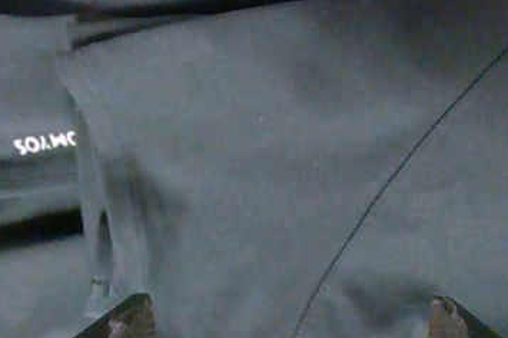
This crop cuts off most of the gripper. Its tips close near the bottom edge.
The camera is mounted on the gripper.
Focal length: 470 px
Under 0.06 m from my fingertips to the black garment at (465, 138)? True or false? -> false
